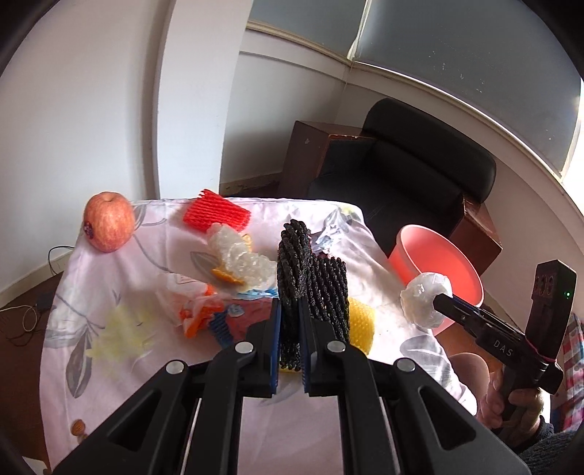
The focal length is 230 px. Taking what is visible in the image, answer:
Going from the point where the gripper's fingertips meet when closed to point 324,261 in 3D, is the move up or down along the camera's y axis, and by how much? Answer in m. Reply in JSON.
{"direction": "up", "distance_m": 0.025}

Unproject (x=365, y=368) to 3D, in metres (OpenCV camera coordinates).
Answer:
(0.024, 0.039, 0.062)

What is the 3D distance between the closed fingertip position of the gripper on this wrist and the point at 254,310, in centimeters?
8.2

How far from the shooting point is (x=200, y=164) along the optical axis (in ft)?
2.608

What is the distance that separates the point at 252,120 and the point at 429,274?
118.4 cm

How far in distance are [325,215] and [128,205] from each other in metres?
0.333

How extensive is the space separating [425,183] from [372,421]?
1.187 meters

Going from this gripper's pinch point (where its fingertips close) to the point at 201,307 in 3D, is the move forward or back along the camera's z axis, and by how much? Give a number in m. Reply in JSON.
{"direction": "forward", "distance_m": 0.059}

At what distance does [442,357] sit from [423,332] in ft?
0.163

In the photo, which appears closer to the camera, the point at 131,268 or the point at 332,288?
the point at 332,288

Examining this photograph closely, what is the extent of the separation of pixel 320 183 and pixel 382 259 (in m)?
0.573

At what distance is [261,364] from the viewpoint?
2.78 inches

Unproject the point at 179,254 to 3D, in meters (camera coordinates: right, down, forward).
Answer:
(-0.150, 0.009, 0.278)

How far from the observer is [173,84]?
1.651 feet

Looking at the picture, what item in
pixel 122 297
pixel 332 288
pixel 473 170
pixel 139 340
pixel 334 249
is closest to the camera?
pixel 332 288

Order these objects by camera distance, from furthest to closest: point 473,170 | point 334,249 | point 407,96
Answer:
point 407,96, point 473,170, point 334,249

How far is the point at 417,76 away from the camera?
2.985ft

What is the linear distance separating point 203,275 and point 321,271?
0.567ft

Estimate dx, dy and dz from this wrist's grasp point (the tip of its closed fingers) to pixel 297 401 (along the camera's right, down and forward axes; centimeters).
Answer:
(0.7, 11.3, 5.1)

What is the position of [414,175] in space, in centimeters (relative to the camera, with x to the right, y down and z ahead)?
(63.2, -37.0, 98.4)

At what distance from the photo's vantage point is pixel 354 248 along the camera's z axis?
370 mm

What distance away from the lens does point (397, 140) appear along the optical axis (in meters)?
1.024

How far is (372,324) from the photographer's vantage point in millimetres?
213

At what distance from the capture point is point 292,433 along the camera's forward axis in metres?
0.155

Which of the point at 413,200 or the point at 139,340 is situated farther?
the point at 413,200

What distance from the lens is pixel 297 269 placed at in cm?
12.8

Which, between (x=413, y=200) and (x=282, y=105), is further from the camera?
(x=282, y=105)
